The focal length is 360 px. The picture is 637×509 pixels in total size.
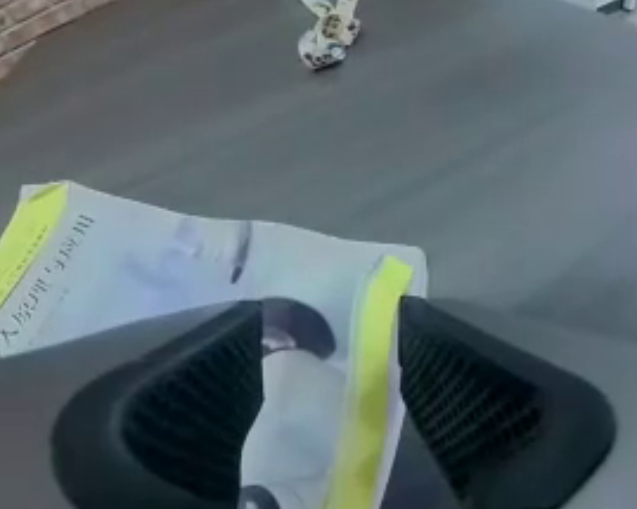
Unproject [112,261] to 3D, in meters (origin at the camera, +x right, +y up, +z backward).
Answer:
(-0.114, -0.009, -0.193)

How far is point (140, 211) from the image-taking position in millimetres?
208

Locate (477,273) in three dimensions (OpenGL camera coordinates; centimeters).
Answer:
(7.2, -1.1, -16.2)

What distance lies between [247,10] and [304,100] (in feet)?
0.995

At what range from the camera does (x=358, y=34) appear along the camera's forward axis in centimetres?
31.9

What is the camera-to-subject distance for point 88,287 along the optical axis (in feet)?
0.617

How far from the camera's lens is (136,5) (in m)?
0.655

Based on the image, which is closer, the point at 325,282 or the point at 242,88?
the point at 325,282

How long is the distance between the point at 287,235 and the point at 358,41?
244 mm

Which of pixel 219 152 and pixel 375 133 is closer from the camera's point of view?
pixel 375 133

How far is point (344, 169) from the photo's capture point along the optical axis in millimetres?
217

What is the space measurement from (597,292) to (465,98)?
159 millimetres

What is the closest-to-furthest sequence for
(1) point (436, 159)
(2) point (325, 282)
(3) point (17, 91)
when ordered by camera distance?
(2) point (325, 282) < (1) point (436, 159) < (3) point (17, 91)

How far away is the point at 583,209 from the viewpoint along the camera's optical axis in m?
0.162

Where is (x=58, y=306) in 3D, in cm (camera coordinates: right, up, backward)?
(-14.2, -3.7, -18.4)

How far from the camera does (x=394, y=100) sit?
0.804ft

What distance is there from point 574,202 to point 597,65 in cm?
15.5

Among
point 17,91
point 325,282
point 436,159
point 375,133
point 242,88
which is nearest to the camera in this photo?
point 325,282

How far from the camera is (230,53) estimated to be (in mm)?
359

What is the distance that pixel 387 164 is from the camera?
21.1 cm

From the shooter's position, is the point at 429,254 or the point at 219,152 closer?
the point at 429,254

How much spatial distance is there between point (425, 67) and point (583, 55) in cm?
13.9

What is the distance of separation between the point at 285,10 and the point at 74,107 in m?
0.309
